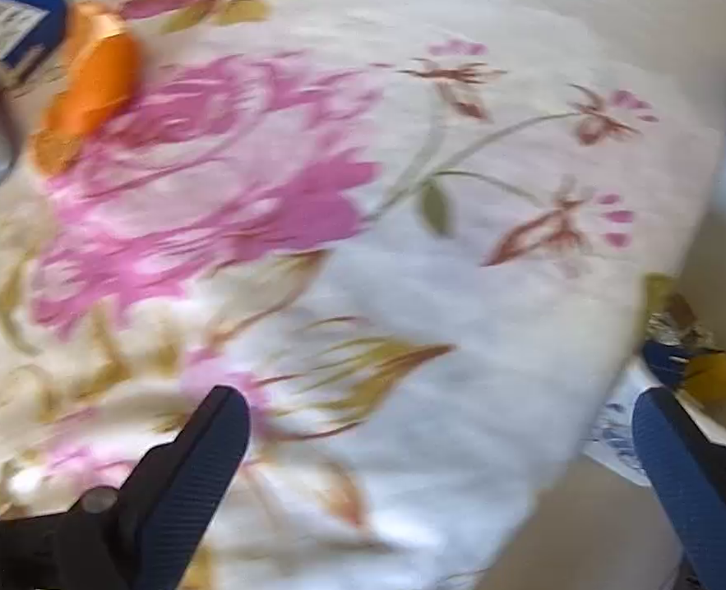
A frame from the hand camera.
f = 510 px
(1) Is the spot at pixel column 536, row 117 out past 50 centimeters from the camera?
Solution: no
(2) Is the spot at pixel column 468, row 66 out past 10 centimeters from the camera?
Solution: yes
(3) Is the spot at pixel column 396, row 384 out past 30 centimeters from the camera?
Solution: no
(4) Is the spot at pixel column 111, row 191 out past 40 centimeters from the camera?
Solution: no
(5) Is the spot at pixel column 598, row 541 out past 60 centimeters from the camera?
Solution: no
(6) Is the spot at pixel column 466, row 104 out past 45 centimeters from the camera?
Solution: no
